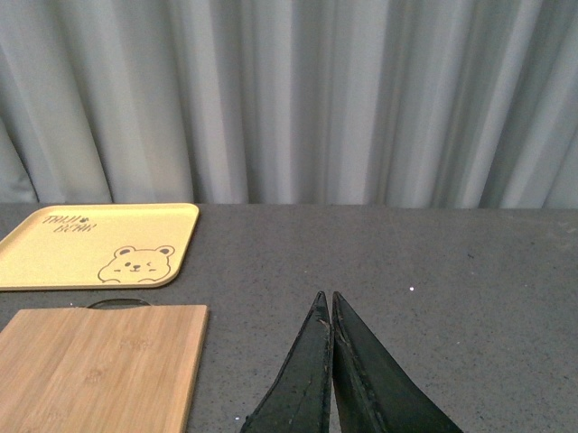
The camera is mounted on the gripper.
1. Tell me the distance from the viewpoint to the spot at x=175, y=153. Reply in plain English.
It's roughly 65.3 centimeters from the lens.
2. How far does the spot at x=270, y=119 lie from the point of view of this shot? Reply in plain English.
Looks like 64.5 centimeters.
3. Guess how far the spot at x=558, y=66 is from the lens. Reply in plain English.
The depth is 56.5 centimeters.
4. Estimate the distance from the camera to the spot at x=42, y=153. Reply in plain English.
63.8 centimeters, roughly.
5. What depth does the camera see the spot at x=113, y=29 at? Reply in plain English.
About 52.1 centimeters.
6. I want to know how far the spot at x=42, y=153 is from the spot at x=270, y=119. Reply in plain English.
Approximately 41.2 centimeters.
7. how far away is the spot at x=422, y=106 from the camera in this shot
Reply in plain English.
The spot at x=422, y=106 sits about 61.9 centimeters away.
